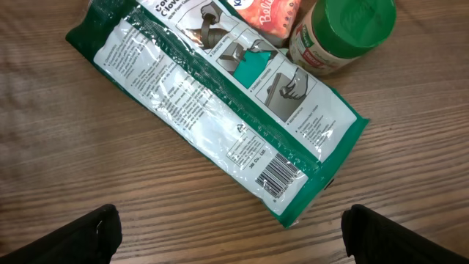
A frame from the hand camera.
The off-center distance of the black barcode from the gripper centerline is 4.1 cm right.
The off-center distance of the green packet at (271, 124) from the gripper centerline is 3.5 cm right.
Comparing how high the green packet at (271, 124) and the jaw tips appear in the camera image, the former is higher.
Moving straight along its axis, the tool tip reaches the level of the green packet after 13.4 cm.
